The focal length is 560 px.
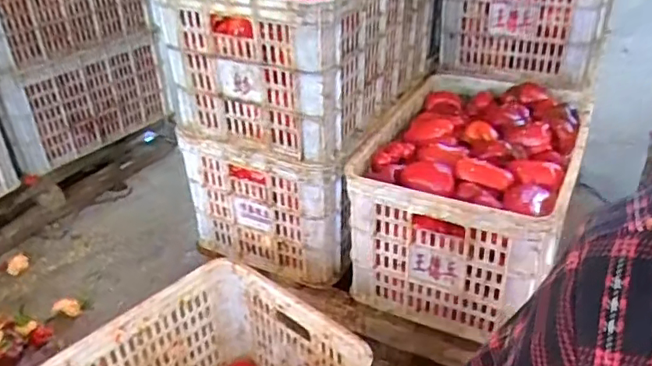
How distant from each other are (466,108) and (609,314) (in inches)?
41.36

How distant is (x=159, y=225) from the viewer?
1.508 meters

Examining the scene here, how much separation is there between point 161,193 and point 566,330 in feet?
5.132

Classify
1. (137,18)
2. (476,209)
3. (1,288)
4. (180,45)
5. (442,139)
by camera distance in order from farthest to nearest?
(137,18) > (1,288) > (442,139) > (180,45) > (476,209)

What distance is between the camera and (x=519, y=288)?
2.924ft

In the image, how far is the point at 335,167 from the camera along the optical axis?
3.150 feet

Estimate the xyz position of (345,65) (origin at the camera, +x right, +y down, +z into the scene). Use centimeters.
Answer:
(3.1, -19.1, 90.6)

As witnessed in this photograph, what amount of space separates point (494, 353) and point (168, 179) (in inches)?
59.36

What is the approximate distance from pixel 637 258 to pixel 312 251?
89.6 cm

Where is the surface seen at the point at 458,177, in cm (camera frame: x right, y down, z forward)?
(22.3, -0.8, 93.1)

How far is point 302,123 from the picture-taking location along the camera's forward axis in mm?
917

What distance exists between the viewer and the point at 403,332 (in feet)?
3.546

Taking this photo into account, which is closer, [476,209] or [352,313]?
[476,209]

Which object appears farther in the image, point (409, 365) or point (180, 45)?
point (409, 365)

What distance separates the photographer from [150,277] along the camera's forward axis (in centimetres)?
138.7

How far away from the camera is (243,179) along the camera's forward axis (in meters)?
1.045

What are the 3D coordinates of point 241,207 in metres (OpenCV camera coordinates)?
(-0.166, 0.048, 1.092)

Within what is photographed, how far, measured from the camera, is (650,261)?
0.171 meters

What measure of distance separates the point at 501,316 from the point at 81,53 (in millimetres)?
1165

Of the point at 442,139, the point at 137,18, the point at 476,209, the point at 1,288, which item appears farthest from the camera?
the point at 137,18

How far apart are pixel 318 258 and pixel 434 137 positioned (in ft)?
1.039

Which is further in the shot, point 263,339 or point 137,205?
point 137,205

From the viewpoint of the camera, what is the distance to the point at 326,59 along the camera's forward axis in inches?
33.71
